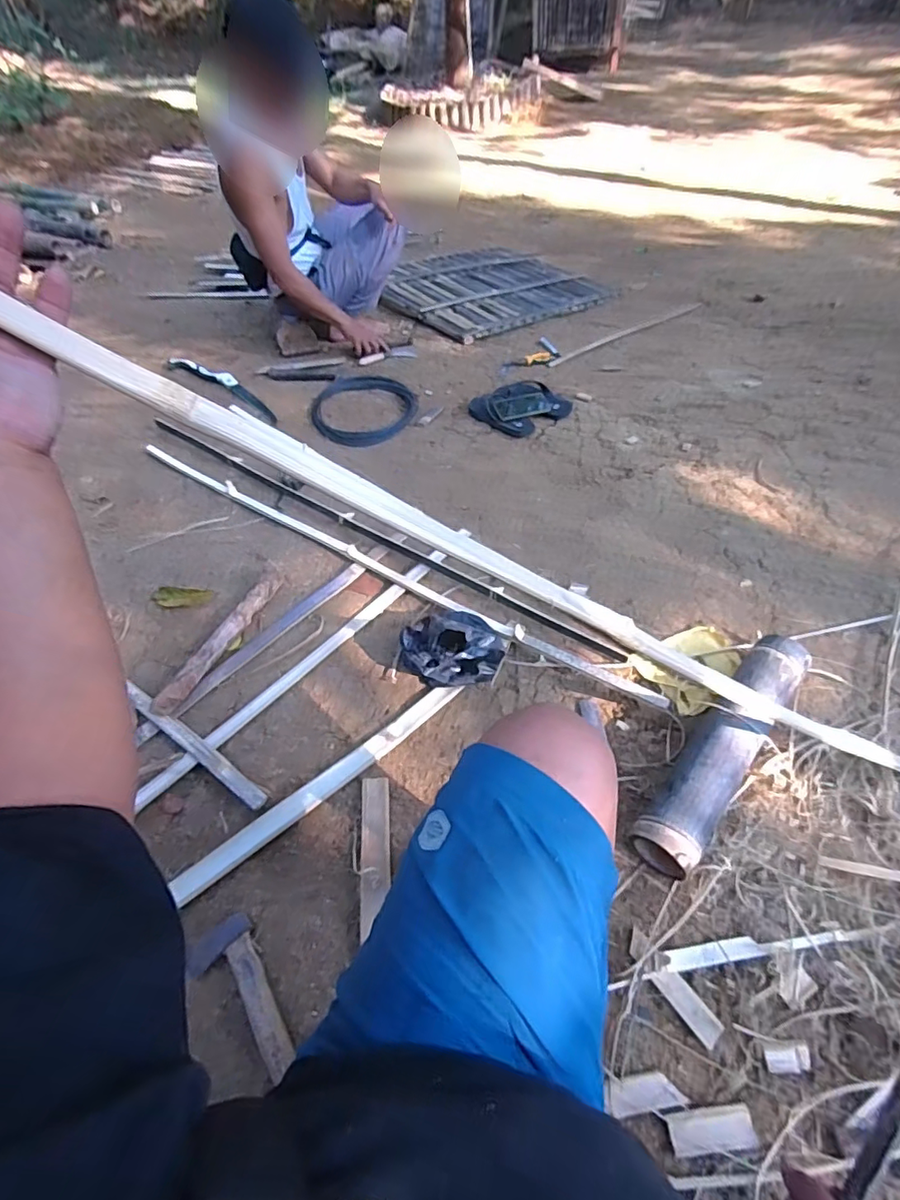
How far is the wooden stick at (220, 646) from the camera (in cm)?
111.6
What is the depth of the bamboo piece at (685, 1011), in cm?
71.6
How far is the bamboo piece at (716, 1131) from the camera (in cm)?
63.8
